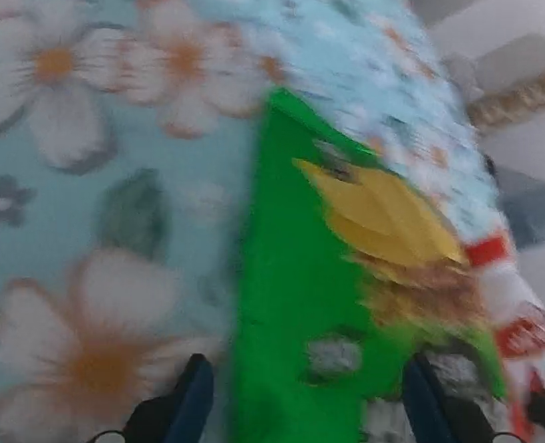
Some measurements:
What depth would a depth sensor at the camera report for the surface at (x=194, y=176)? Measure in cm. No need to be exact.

About 14 cm.

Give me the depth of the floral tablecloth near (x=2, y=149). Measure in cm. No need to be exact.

About 10 cm.

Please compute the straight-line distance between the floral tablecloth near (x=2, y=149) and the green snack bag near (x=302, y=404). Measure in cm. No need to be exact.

About 13 cm.

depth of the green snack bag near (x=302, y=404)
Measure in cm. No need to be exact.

About 13 cm.

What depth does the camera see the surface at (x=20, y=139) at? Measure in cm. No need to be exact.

About 11 cm.

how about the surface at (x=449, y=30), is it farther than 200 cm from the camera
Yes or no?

No.

